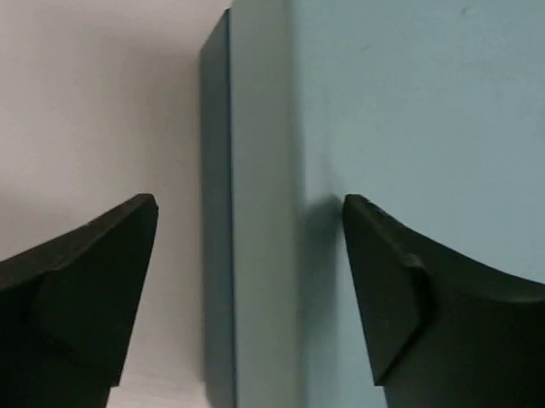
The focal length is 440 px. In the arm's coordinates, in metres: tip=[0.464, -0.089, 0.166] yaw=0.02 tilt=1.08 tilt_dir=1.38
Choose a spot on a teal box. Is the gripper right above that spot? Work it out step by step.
Teal box: at (446, 105)
Spot straight below the gripper: (180, 213)
Gap right in the picture ≈ 0.075 m
Gap up in the picture ≈ 0.039 m
Picture right, in the arm's axes = (cos(yaw), sin(yaw)) = (cos(0.02), sin(0.02)) = (1.000, 0.020)
Picture up, in the arm's axes = (-sin(yaw), cos(yaw)) = (-0.020, 1.000)
Move = gap right · picture right + gap up · picture up = 0.075 · (1.000, 0.020) + 0.039 · (-0.020, 1.000) = (0.074, 0.041) m
Target = tip + move = (0.464, -0.089) + (0.074, 0.041) = (0.538, -0.048) m
Distance to move = √(0.074² + 0.041²) = 0.085 m
Lined up (within 0.02 m)? 0.085 ≥ 0.02, so no
